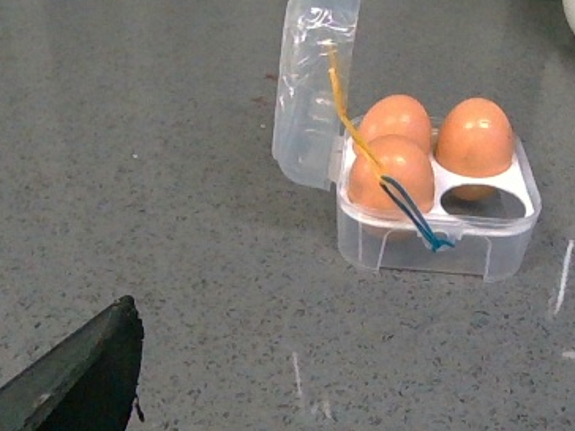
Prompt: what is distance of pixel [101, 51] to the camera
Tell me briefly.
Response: Estimated at 55.3 centimetres.

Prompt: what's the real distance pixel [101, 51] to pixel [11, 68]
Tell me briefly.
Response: 7.4 centimetres or so.

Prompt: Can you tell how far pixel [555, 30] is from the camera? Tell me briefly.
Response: 62.2 centimetres or so.

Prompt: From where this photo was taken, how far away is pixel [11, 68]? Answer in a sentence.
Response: It's roughly 51.7 centimetres from the lens.

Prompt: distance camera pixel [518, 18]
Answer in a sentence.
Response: I'd say 65.7 centimetres.

